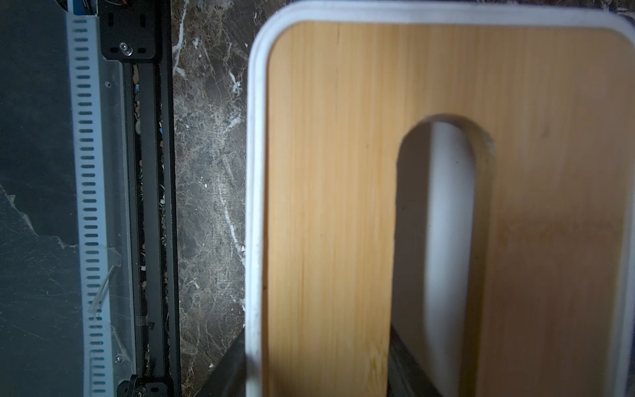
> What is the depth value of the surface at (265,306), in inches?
3.0 inches
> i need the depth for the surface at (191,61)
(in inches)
12.0 inches
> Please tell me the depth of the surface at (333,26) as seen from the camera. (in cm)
6.8 centimeters
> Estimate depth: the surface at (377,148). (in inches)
2.9 inches
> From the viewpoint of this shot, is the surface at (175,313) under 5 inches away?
no
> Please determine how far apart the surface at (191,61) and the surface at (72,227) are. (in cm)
27.1 centimeters
